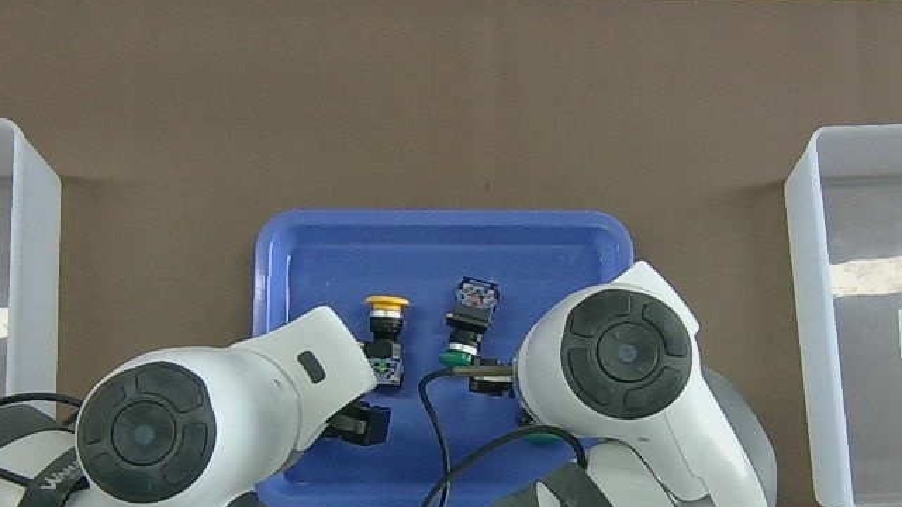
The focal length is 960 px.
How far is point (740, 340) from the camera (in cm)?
88.8
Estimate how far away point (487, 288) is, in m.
0.864
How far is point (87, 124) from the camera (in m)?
0.902
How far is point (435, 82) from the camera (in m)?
0.922
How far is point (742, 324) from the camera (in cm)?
88.7
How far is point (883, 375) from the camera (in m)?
0.883
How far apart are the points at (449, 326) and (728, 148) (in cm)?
31.7
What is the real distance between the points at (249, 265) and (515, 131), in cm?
27.9
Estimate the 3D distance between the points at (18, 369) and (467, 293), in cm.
37.7
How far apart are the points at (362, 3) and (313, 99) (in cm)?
10.6
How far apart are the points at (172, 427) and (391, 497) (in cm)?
37.3
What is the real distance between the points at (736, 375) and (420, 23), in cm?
44.9
